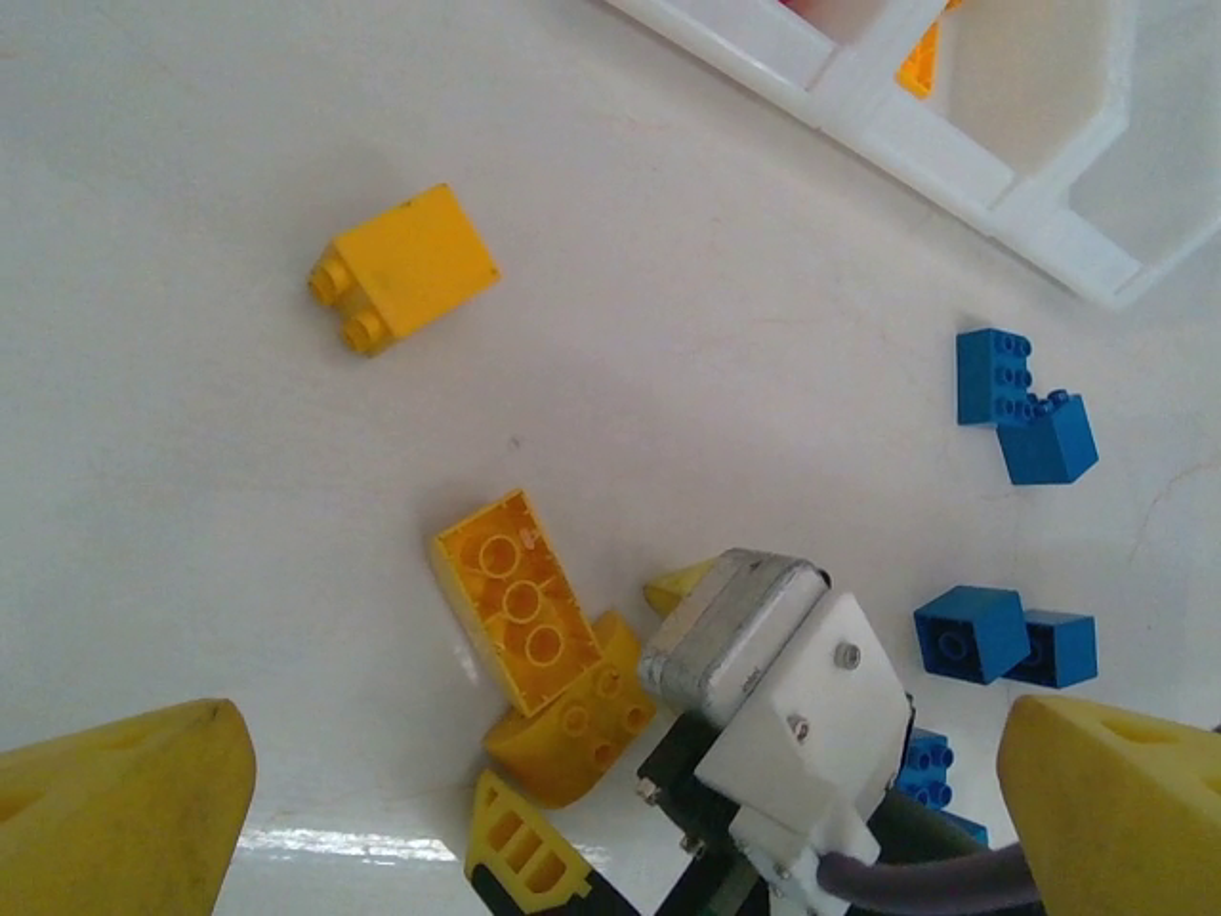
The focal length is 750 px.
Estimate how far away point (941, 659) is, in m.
0.354
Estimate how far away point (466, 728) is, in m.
0.242
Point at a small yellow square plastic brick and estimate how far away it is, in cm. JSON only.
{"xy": [405, 268], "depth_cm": 20.6}
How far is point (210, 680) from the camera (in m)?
0.205
